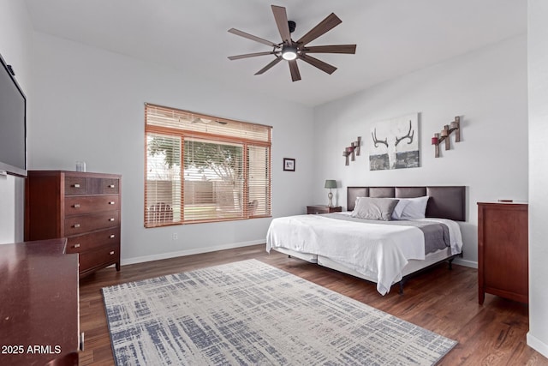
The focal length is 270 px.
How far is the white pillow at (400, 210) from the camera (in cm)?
410.9
